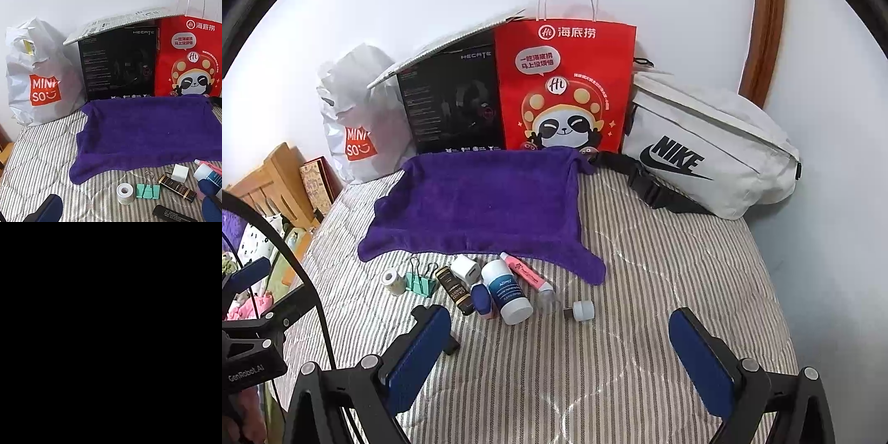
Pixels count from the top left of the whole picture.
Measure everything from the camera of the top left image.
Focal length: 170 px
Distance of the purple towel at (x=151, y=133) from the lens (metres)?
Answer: The depth is 0.396 metres.
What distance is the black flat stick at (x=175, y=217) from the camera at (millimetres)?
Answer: Around 214 millimetres.
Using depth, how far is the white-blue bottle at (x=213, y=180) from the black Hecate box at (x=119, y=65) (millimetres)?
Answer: I get 373 millimetres.
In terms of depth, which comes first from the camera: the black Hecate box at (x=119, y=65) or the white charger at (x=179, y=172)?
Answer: the white charger
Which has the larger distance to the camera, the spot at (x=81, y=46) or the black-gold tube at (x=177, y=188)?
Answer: The spot at (x=81, y=46) is deeper.
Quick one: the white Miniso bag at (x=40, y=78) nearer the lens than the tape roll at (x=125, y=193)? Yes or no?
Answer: no
